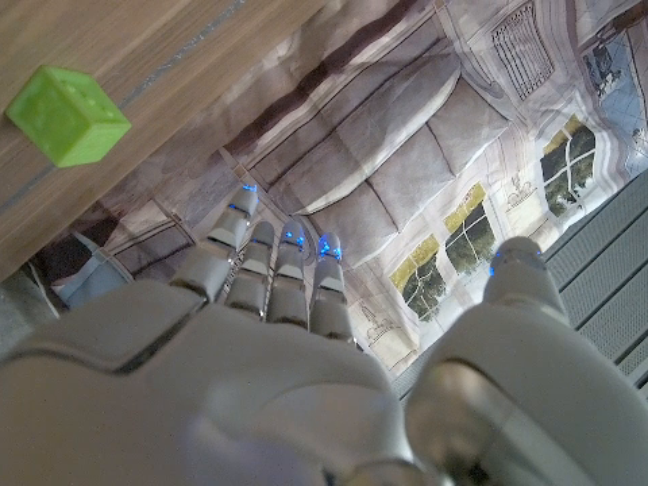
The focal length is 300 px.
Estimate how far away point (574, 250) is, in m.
1.65
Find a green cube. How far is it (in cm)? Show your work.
Position in the image: (62, 110)
Edges: (38, 145), (98, 85)
Span in the image = sqrt((98 - 38)^2 + (145 - 85)^2) = 85 px
Actual span: about 7.4 cm
Distance = focal length * actual span / span in the image = 300 * 7.4 / 85 = 26.1 cm
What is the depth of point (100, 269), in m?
0.64
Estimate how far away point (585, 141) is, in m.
0.82
